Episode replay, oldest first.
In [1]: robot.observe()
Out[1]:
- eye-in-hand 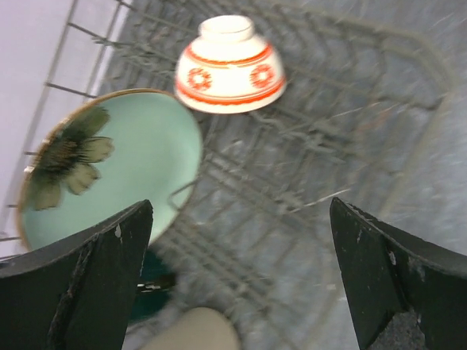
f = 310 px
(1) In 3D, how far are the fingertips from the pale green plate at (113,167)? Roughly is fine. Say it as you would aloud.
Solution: Twenty centimetres.
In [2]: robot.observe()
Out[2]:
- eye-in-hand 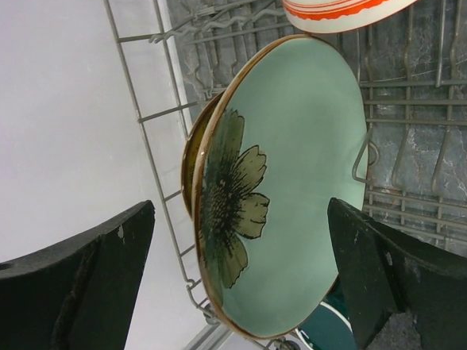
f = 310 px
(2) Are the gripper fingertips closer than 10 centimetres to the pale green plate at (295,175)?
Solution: Yes.
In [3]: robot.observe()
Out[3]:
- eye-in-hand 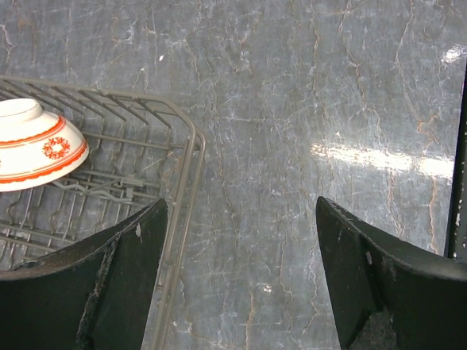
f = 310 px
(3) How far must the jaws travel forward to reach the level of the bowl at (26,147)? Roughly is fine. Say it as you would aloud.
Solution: Twelve centimetres.
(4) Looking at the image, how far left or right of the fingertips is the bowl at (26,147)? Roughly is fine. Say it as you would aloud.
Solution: Left by twenty centimetres.
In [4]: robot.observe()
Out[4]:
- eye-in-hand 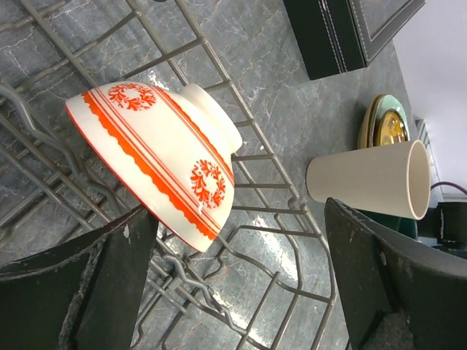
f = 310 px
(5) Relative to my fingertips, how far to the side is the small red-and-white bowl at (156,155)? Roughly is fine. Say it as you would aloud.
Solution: Left by four centimetres.
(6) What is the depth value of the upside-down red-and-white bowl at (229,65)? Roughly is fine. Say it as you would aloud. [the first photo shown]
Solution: Twenty-seven centimetres.
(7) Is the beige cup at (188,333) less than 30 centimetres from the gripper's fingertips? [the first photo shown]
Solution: Yes.
